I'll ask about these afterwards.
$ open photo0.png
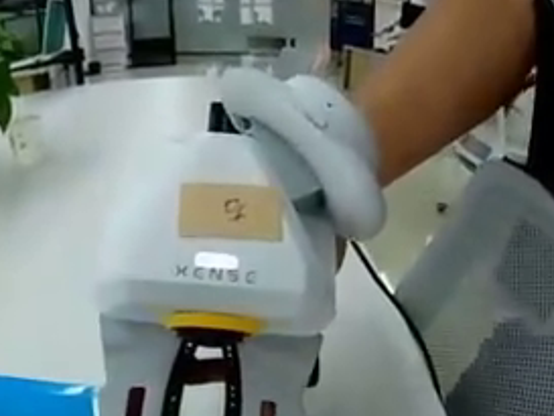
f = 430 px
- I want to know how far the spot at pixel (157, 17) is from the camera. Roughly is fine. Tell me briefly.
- 5781 mm or so.
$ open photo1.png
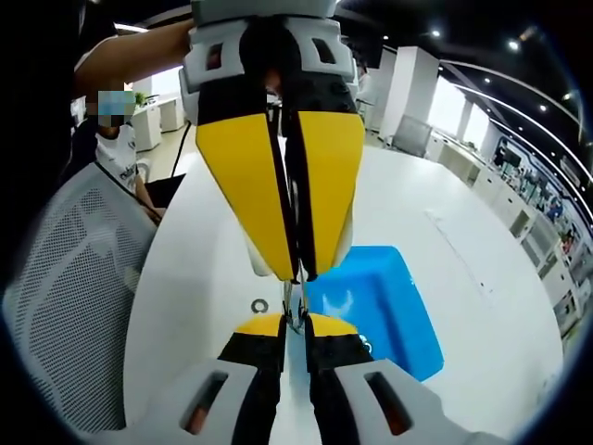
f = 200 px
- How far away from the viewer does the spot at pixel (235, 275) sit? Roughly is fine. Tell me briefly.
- 232 mm.
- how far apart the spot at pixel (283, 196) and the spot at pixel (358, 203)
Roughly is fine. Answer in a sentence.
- They're about 364 mm apart.
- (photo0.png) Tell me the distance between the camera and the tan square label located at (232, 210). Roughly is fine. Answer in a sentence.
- It's roughly 111 mm from the lens.
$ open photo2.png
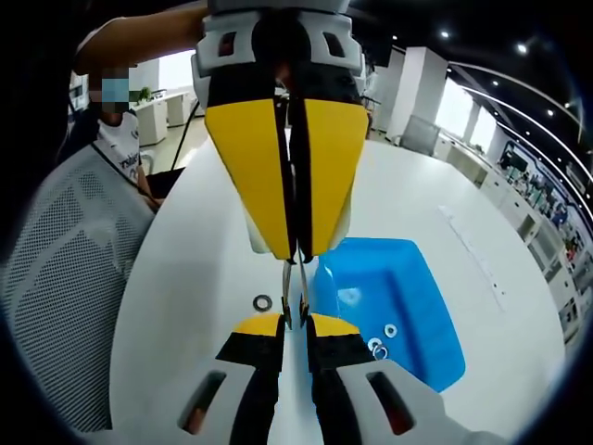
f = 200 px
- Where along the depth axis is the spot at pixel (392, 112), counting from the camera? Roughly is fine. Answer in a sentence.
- The spot at pixel (392, 112) sits about 3445 mm away.
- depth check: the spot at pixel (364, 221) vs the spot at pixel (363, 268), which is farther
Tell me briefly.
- Looks like the spot at pixel (364, 221).
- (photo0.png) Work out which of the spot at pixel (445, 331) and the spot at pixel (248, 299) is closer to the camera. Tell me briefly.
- Closer: the spot at pixel (248, 299)
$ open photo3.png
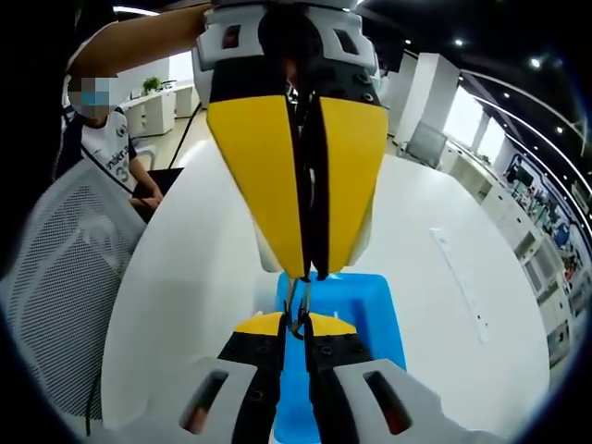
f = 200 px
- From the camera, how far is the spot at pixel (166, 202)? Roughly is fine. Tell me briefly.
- 303 mm or so.
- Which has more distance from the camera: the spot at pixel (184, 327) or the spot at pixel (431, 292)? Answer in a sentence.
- My answer is the spot at pixel (431, 292).
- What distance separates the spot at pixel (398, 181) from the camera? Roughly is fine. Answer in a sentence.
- The depth is 535 mm.
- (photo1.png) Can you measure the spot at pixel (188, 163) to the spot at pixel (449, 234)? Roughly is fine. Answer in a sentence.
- That's roughly 2399 mm.
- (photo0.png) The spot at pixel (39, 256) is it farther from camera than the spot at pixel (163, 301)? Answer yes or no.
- yes
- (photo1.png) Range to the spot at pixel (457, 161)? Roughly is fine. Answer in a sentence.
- It's 2142 mm away.
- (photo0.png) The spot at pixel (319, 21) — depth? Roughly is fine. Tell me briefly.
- 5916 mm or so.
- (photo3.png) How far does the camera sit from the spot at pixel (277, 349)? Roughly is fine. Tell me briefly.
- Looks like 69 mm.
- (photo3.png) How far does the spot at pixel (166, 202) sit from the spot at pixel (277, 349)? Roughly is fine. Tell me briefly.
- Looks like 347 mm.
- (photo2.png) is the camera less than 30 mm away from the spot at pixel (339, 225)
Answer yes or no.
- no
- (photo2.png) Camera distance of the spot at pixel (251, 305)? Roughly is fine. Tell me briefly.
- 178 mm, roughly.
